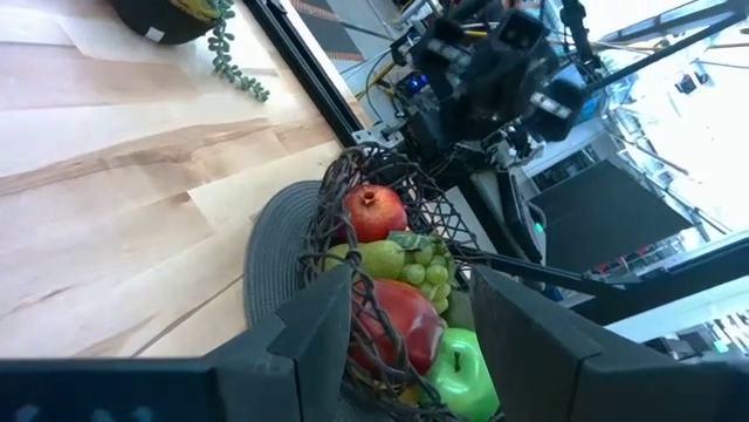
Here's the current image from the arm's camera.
The TCP must translate sideways to align with the red apple seen at (372,203), by 0.7 inches left.
Centering the tool tip on the green pear seen at (383,253) calls for a sideways translation of 0.2 inches left.
My fingers reach the green apple seen at (459,376) once I move 2.4 inches right, 7.6 inches down and 6.7 inches forward.
The approach-axis offset between the TCP and the green pear seen at (383,253) is 8.9 inches.
